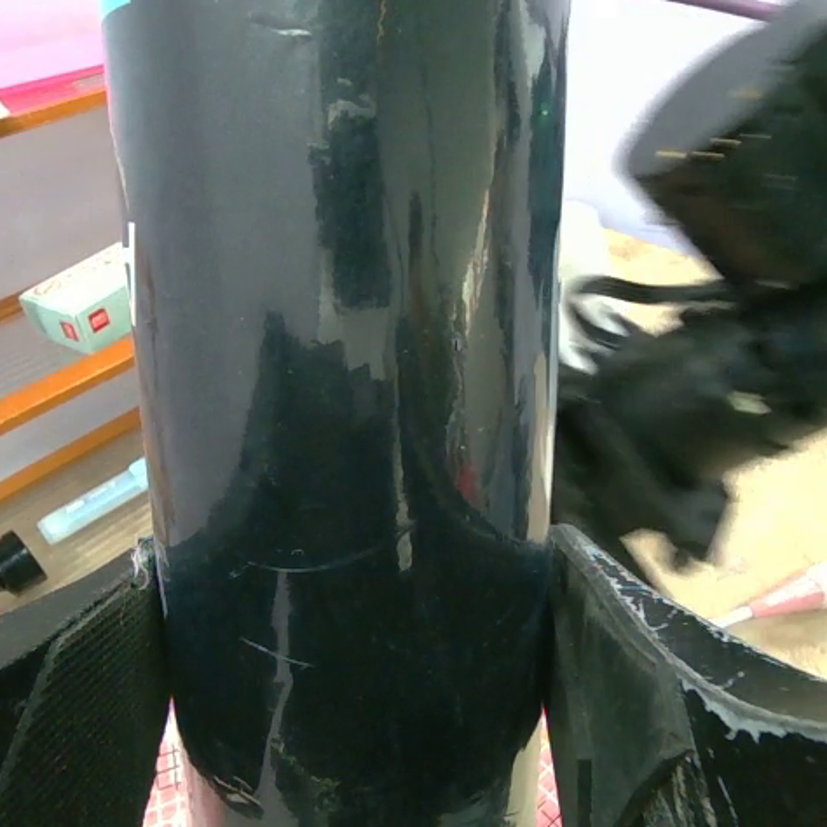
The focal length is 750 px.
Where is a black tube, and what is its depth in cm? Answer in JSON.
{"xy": [339, 116], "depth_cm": 7.7}
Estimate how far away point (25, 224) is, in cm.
53.4
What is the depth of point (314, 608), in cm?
9.5
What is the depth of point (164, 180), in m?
0.08
